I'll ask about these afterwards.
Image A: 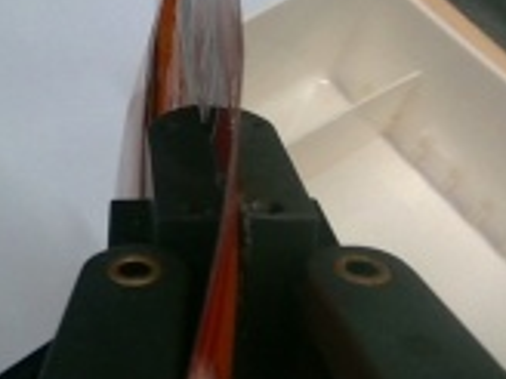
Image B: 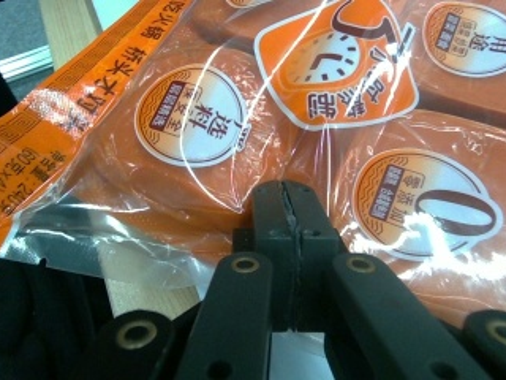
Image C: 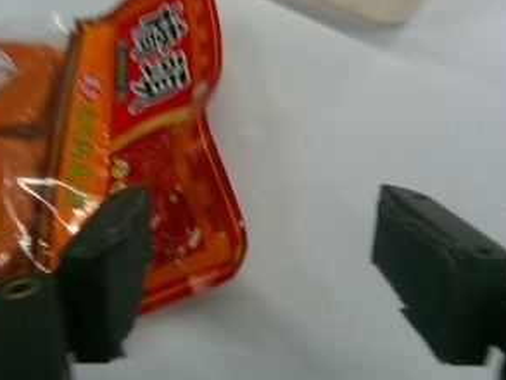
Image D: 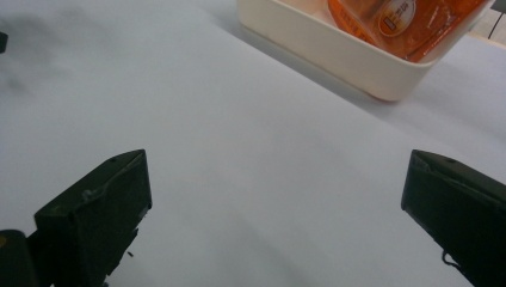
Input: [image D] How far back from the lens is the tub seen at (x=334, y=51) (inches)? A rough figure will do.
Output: ~10 inches
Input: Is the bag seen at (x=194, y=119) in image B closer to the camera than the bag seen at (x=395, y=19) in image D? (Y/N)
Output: Y
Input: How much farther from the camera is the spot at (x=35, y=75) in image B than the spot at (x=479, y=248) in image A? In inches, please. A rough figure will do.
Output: 28 inches
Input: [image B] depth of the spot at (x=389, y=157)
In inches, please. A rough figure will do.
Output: ~4 inches
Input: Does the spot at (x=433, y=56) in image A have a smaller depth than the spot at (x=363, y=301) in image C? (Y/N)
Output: N
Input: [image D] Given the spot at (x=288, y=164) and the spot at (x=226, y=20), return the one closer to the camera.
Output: The spot at (x=288, y=164)
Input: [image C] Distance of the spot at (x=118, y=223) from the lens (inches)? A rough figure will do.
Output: ~3 inches
